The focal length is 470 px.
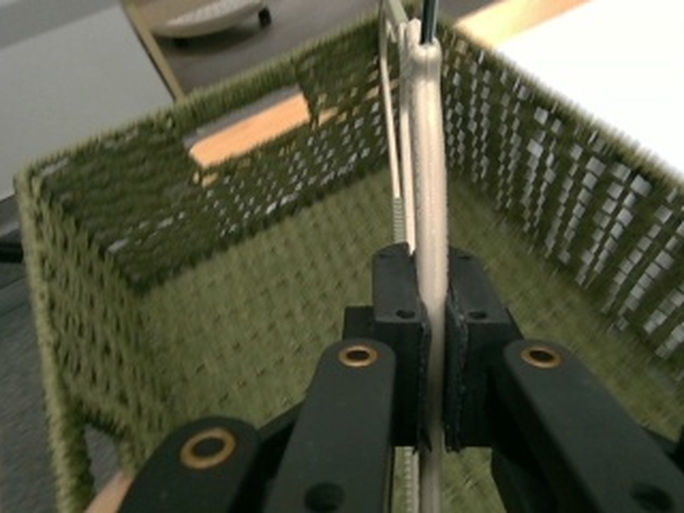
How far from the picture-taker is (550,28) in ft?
1.50

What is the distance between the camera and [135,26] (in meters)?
1.22

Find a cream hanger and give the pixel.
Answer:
[430,214]

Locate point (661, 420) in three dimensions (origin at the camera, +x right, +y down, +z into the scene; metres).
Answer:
(0.170, 0.087, 0.234)

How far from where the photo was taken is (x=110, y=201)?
0.976 feet

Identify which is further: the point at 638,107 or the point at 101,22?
the point at 101,22

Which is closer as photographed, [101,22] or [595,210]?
[595,210]

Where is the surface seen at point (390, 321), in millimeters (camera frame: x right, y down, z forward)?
(8, 11, 80)

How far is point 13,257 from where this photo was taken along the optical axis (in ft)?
3.99

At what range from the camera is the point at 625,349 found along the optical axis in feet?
0.85

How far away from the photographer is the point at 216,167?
315 millimetres

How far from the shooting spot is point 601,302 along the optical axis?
10.51 inches

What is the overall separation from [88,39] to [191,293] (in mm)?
1128

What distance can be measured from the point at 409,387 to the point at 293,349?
0.23 meters

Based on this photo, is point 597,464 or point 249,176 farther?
point 249,176

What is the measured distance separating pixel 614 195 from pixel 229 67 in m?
1.67

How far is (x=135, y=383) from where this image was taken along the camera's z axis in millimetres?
256

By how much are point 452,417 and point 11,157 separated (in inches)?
57.54
